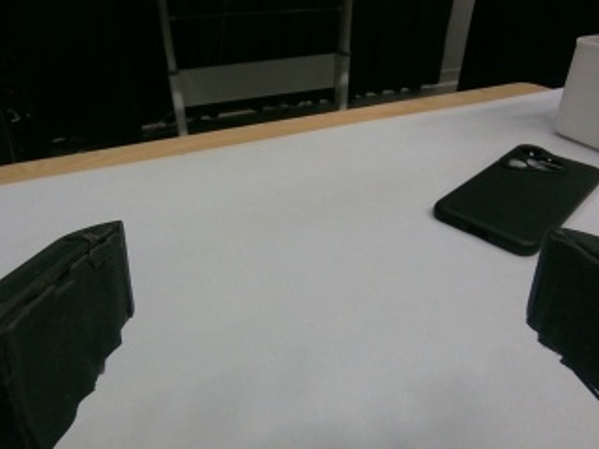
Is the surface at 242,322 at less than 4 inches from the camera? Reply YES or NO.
NO
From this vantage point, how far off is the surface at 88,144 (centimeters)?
175.3 centimeters
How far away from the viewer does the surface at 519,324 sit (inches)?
8.7 inches
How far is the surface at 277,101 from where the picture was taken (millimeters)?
2197 millimeters
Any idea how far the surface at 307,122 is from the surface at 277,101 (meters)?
1.756 meters
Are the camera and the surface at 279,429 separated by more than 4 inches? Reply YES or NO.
YES
